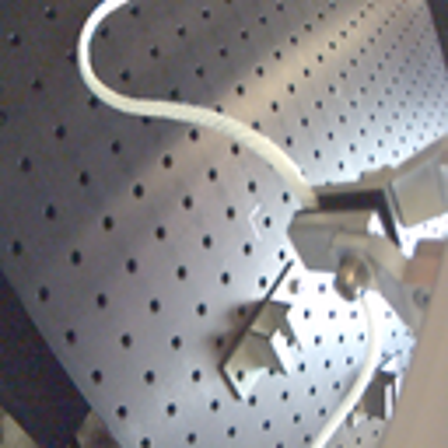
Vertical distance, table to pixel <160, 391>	0.0cm
